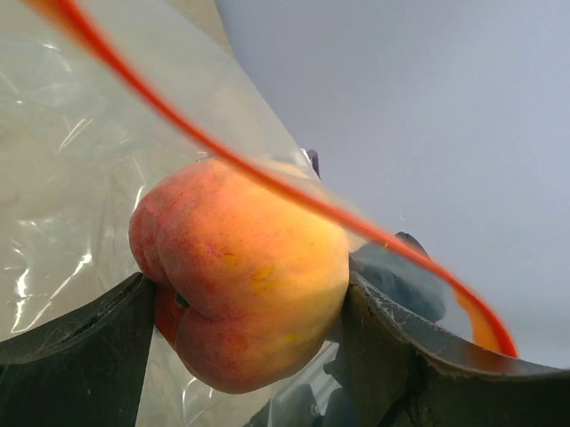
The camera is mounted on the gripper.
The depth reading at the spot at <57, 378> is 73 mm.
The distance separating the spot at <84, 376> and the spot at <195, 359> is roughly 38 mm.
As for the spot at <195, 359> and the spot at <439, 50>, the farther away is the spot at <439, 50>.
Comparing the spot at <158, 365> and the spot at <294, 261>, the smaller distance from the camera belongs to the spot at <294, 261>.
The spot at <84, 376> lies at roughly 83 mm from the camera.
